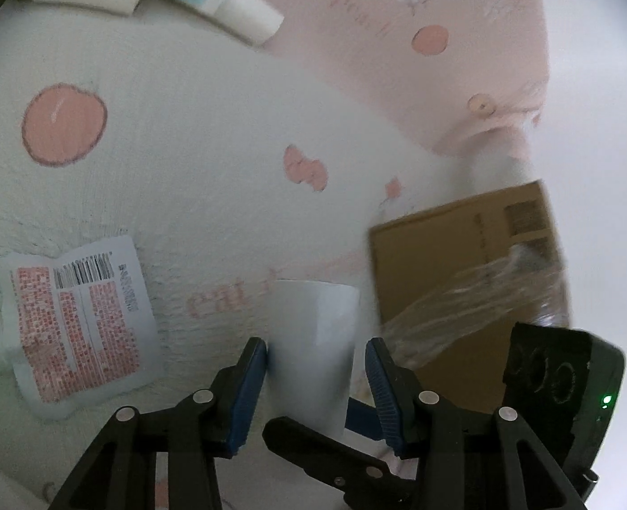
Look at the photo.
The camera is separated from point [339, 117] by 30.3cm.
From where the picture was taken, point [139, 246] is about 12.3cm away.
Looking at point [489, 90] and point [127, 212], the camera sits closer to point [127, 212].
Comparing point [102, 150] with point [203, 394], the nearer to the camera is point [203, 394].
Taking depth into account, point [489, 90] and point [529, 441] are 59.8cm apart.
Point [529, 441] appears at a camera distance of 4.6cm.
